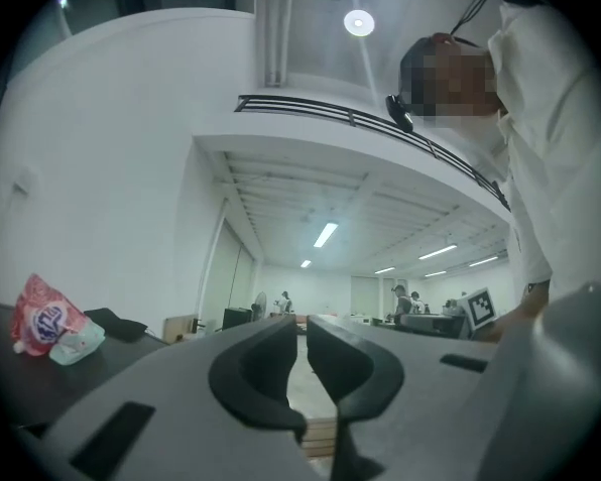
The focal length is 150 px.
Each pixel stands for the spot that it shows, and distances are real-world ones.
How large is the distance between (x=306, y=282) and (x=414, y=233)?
4.095 metres

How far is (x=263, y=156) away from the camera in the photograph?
1749 millimetres

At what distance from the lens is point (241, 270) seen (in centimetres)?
437.4

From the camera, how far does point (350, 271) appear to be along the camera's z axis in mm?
5873

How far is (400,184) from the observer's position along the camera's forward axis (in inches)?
60.36

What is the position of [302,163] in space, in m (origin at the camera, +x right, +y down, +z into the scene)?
(0.018, -0.973, 1.814)

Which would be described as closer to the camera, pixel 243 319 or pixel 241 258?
pixel 243 319

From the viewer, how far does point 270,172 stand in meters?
2.015

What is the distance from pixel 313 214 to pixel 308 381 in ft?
10.188

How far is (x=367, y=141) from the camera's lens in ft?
4.323

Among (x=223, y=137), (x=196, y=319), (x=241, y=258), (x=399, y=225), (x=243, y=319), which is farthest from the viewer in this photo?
(x=241, y=258)

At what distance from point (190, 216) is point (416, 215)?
142.97 inches

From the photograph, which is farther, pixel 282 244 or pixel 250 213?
pixel 282 244

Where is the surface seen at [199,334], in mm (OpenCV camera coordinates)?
(-1236, 1138, 1480)

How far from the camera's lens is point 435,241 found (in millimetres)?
3354

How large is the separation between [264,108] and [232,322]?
338.7 cm

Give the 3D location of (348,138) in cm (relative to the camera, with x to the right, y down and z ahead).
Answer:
(46.5, -100.0, 129.6)

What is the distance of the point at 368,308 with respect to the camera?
5.646m

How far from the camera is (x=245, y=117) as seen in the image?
130.4cm

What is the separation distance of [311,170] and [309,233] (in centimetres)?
204.8

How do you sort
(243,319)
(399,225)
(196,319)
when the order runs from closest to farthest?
(196,319) < (243,319) < (399,225)

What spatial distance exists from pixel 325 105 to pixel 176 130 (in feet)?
6.307

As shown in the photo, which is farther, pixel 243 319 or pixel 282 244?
pixel 282 244
